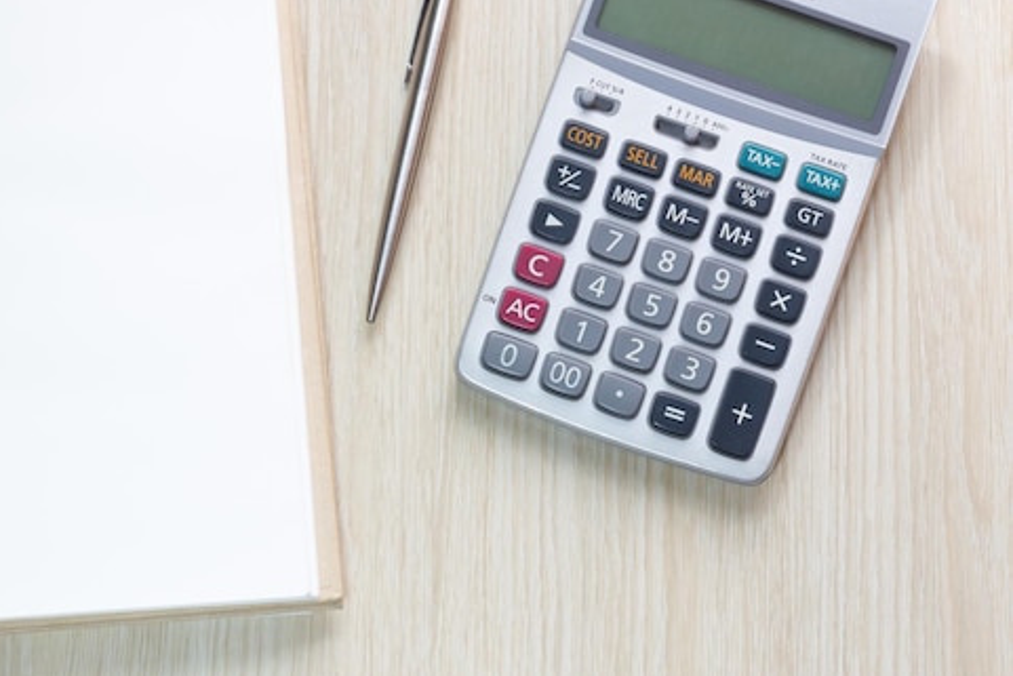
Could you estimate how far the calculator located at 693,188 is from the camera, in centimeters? about 79.2 centimeters
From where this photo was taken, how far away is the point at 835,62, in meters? about 0.796 meters
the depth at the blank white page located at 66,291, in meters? about 0.797 meters
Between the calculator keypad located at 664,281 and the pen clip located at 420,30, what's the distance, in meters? about 0.118 meters
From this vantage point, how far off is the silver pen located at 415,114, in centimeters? about 80.6 centimeters
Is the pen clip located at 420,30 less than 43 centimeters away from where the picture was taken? no
